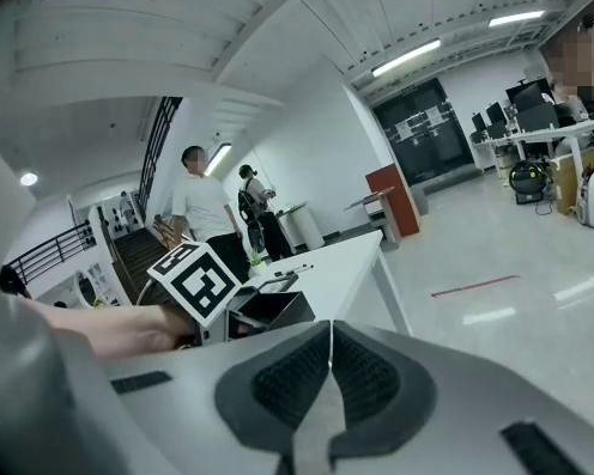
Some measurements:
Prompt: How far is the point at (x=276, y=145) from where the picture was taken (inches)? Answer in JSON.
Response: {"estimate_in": 124.5}

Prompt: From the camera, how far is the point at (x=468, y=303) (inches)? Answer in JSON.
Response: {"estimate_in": 32.0}

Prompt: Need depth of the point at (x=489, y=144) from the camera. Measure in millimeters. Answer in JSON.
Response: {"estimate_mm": 2005}

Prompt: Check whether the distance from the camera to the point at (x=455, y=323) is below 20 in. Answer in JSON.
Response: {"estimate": false}

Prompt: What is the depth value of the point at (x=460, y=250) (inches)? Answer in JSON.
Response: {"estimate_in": 51.3}

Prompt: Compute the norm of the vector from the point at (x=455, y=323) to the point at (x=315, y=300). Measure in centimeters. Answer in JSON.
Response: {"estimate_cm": 105.2}

